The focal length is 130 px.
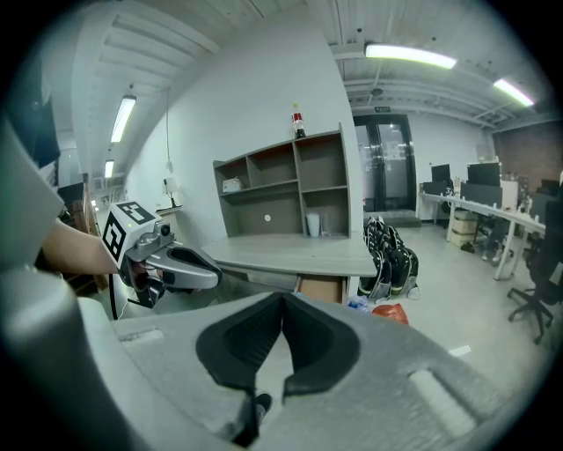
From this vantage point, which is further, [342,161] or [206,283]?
[342,161]

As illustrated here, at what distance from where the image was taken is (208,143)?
3.262 ft

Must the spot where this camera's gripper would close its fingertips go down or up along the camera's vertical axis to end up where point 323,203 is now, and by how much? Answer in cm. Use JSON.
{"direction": "up", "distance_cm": 19.3}

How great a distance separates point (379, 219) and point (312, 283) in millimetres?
2105

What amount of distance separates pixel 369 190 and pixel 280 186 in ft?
9.729

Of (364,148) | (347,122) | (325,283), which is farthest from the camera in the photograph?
(364,148)

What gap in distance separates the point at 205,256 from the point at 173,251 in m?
0.053

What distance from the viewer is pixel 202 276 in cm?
15.7

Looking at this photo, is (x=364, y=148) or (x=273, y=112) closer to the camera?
(x=273, y=112)

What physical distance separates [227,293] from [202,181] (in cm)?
103.5

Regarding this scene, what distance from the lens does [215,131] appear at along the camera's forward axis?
933 millimetres

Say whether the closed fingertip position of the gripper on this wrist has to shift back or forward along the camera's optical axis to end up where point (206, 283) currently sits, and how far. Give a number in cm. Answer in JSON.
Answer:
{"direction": "forward", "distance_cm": 5.5}

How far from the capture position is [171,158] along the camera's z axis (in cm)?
125.5

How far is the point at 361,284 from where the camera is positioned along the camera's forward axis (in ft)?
3.550

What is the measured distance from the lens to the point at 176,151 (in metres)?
1.189

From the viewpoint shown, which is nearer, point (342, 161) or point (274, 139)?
point (342, 161)

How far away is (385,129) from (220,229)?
3.959 metres

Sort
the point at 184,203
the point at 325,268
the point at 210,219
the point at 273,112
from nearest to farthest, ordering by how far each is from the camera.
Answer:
the point at 325,268 < the point at 273,112 < the point at 210,219 < the point at 184,203

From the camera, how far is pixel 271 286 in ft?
3.224

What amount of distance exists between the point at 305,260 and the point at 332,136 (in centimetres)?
63.3

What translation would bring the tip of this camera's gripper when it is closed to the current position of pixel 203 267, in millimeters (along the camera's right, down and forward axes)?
(-110, 7, 65)

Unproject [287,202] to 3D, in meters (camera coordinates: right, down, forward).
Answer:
(0.020, -0.164, 0.900)

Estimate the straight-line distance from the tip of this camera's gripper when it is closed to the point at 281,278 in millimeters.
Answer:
499

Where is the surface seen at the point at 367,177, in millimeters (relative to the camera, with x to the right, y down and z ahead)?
(2002, -1175, 2813)

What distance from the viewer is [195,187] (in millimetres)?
1191

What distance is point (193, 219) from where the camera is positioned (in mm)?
1336

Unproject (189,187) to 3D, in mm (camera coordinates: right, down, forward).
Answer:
(-1022, -420, 1230)
